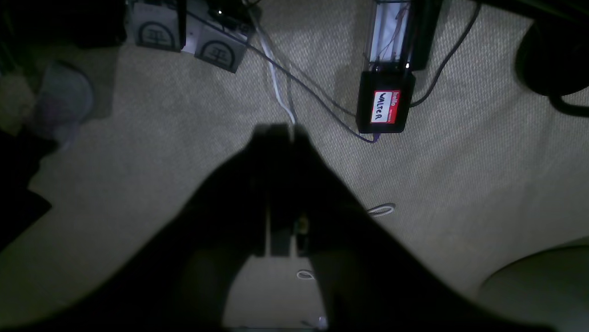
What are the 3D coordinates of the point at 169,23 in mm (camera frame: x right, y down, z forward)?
(-243, -275, 582)

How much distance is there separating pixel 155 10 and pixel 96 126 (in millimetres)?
361

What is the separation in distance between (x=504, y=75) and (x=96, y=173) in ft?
3.477

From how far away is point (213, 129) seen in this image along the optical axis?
77.0 centimetres

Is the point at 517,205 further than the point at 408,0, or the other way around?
the point at 517,205

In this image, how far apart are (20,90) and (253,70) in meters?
0.536

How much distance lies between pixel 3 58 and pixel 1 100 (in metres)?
0.117

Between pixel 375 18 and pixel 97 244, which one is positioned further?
pixel 97 244

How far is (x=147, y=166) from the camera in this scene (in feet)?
2.762

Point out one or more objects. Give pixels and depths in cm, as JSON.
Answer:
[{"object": "name sticker", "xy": [385, 101], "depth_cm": 64.7}]

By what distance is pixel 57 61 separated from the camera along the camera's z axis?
2.093 feet

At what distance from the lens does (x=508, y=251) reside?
106.8 centimetres

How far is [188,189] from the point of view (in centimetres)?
89.8

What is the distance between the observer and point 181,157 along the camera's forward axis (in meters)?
0.824

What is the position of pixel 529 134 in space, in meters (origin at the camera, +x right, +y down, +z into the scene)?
(0.577, -0.077, 0.791)

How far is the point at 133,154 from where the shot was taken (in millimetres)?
815

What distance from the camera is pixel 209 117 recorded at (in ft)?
2.448

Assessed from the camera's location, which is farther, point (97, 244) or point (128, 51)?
point (97, 244)
